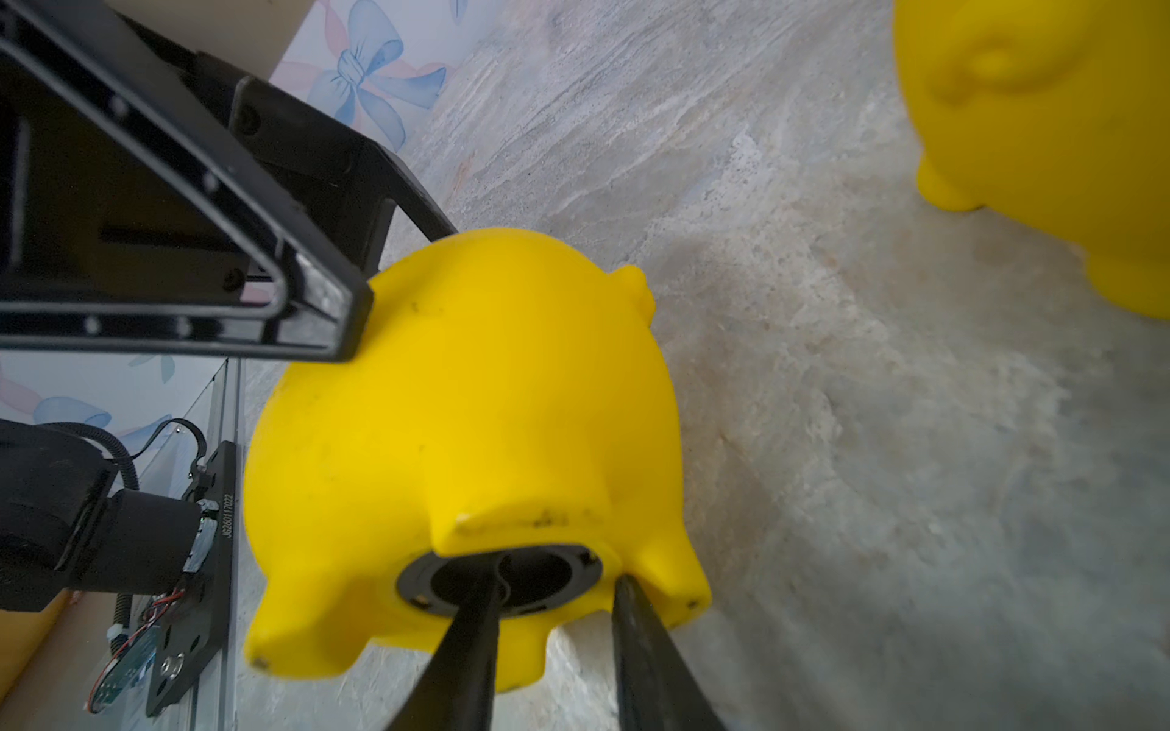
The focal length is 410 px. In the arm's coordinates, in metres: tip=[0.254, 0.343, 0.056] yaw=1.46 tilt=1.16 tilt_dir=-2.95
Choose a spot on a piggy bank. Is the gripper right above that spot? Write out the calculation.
Piggy bank: pixel (1033, 82)
Spot straight below the gripper: (562, 598)
Error right in the picture ~ 0.104 m
Error up in the picture ~ 0.058 m
Picture right, in the arm's axes = (cos(yaw), sin(yaw)) = (cos(1.46), sin(1.46)) = (0.111, 0.994)
Picture up, in the arm's axes = (-sin(yaw), cos(yaw)) = (-0.994, 0.111)
Move = error right * picture right + error up * picture up = 0.104 * (0.111, 0.994) + 0.058 * (-0.994, 0.111) = (-0.046, 0.110) m
Target = tip + move = (0.254, 0.343) + (-0.046, 0.110) = (0.208, 0.453) m
Length of the move = sqrt((-0.046)**2 + 0.110**2) = 0.119 m
Lined up (within 0.02 m)? 0.119 >= 0.02, so no
